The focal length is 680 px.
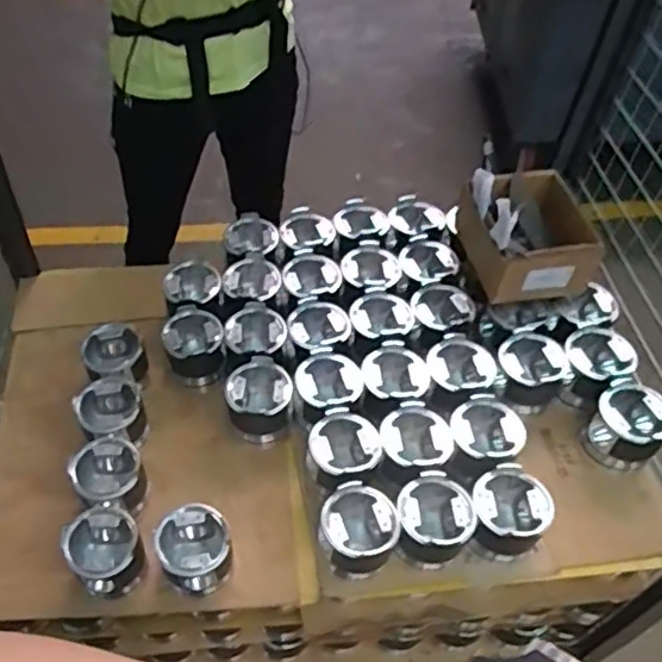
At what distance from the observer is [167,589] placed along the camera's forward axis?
2.924ft

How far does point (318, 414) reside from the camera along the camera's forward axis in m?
0.994

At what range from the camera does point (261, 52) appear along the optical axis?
1.223 m

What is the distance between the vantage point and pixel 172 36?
1.140 metres

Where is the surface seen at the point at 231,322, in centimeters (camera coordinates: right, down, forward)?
(-16.4, -1.2, 110.6)

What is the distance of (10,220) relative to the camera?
1257 mm

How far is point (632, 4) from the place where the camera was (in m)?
1.109

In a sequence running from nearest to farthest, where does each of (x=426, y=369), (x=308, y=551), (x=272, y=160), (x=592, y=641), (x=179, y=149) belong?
1. (x=308, y=551)
2. (x=426, y=369)
3. (x=592, y=641)
4. (x=179, y=149)
5. (x=272, y=160)

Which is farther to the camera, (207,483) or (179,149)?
(179,149)

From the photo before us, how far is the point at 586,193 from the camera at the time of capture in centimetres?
127.3

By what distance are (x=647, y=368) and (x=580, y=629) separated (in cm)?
45.6

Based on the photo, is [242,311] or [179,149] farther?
[179,149]

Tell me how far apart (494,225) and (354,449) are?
1.281 feet

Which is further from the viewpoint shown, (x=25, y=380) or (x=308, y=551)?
(x=25, y=380)

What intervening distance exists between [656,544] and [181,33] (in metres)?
1.054

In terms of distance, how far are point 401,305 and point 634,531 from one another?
0.467 metres

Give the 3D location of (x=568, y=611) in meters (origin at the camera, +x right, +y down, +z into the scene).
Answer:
(0.377, 0.456, 1.135)

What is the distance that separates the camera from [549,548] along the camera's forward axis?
3.220ft

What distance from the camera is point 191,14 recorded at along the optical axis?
3.645ft

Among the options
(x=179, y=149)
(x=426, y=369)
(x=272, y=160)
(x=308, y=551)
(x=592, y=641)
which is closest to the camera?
(x=308, y=551)

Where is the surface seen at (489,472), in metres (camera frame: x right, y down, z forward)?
(0.206, 0.191, 0.935)

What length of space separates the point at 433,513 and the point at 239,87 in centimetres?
80.2

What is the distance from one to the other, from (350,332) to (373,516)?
31.5cm
